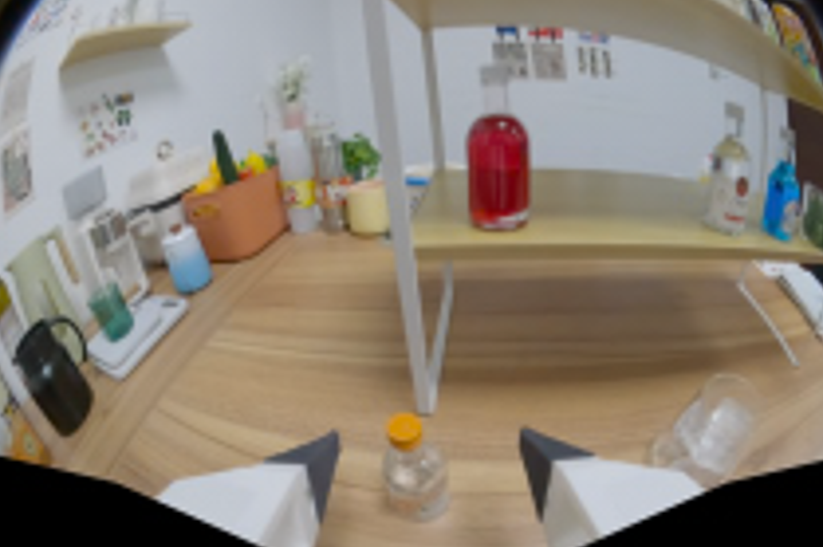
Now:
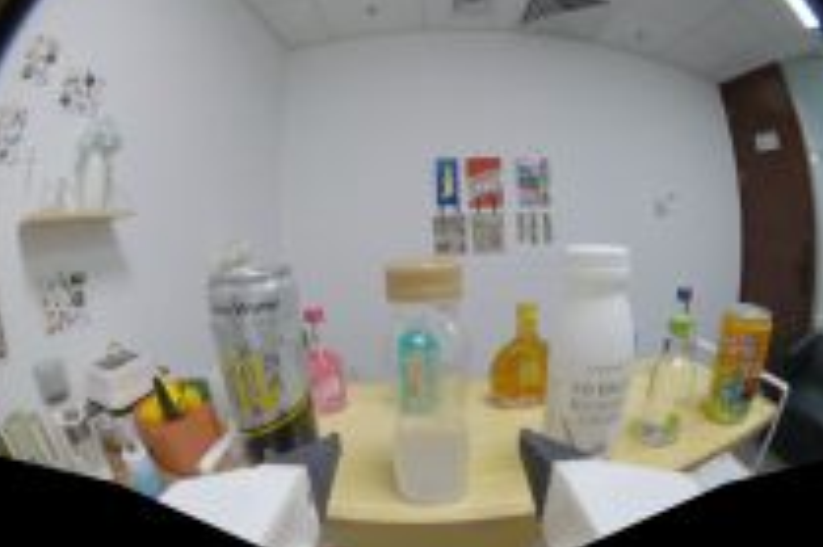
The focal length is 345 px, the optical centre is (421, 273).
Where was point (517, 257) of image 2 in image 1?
[578, 86]
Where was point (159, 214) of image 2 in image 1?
[212, 38]
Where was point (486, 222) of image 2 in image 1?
[545, 51]
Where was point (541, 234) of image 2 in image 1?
[601, 68]
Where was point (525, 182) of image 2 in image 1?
hidden
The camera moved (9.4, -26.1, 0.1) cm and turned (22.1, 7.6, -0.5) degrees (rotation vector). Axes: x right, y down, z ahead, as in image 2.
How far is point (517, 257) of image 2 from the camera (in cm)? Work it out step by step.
Same point in image 1: (578, 86)
Lens distortion: too large to triangulate
Depth by eye ≈ 198.8 cm
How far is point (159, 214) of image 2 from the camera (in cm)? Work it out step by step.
Same point in image 1: (212, 38)
Lens distortion: too large to triangulate
Depth by eye ≈ 91.6 cm
